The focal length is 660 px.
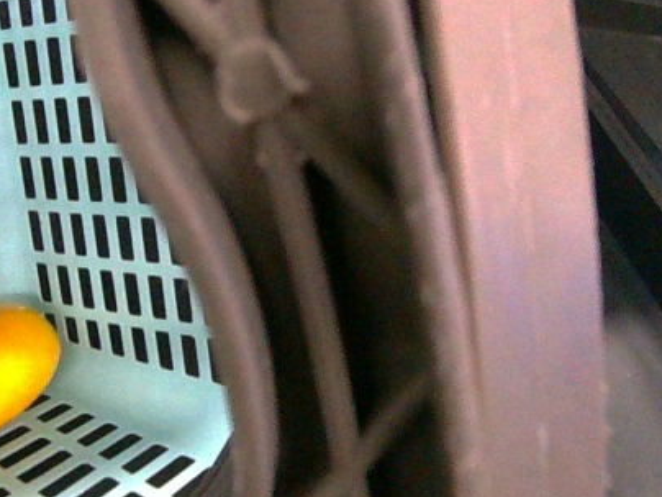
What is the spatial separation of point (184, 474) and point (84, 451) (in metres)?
0.05

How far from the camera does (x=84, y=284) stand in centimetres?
30.9

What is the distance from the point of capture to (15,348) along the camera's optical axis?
0.28 meters

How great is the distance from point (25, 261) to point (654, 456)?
25.62 inches

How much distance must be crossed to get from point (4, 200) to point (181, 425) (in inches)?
5.57

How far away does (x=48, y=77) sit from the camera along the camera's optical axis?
280mm

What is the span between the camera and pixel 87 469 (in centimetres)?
25.9

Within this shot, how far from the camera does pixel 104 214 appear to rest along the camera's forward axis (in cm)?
28.6

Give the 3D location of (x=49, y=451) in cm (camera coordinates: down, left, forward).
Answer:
(8.4, 11.7, 27.0)

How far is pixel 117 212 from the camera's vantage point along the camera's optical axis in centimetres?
28.2

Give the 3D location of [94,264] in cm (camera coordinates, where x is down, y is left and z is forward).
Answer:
(0.8, 11.0, 30.1)

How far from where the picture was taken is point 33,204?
309mm

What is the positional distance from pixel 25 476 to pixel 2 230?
0.402ft

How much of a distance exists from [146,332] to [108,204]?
6.1 centimetres

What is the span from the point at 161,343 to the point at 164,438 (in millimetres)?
42

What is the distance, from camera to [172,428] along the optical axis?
0.916ft

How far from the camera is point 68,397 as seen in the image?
0.30 metres

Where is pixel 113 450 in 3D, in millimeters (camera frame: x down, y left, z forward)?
(83, 90, 270)
